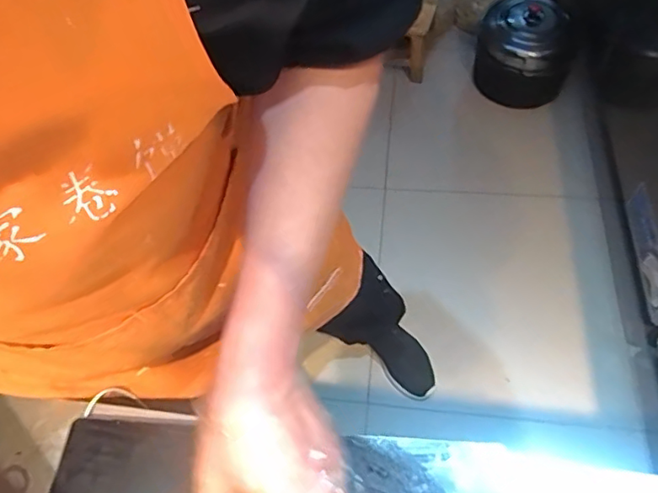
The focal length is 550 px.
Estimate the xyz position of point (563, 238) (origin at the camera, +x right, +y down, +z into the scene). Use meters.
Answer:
(0.657, -0.028, 1.537)

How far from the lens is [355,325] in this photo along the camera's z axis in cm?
122.0

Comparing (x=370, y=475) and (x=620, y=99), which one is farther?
(x=620, y=99)

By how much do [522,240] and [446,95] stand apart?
1.829ft

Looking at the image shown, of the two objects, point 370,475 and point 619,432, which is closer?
point 370,475

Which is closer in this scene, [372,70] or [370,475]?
[372,70]

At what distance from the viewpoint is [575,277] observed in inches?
57.99

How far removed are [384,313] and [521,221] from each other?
66.7 centimetres

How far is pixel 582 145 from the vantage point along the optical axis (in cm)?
154.6

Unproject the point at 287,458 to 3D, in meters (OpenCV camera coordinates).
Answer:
(-0.026, 0.133, 0.369)

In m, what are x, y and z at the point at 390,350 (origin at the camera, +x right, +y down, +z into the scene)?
(0.146, 0.239, 1.333)

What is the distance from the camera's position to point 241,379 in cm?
36.9

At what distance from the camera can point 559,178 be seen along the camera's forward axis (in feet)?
5.219

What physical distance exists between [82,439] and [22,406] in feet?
0.276

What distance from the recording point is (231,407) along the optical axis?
0.365m

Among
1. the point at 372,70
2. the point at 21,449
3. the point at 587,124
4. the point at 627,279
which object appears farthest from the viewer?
the point at 587,124

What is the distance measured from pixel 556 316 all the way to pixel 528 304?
74mm

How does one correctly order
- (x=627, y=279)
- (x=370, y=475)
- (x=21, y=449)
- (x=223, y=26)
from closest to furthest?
(x=223, y=26) → (x=370, y=475) → (x=21, y=449) → (x=627, y=279)

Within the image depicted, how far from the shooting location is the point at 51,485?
0.527 meters

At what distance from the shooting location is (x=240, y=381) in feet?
1.209

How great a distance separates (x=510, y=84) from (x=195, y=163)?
151.4 cm

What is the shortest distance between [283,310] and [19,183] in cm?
18.0

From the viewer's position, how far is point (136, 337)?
46.5 cm
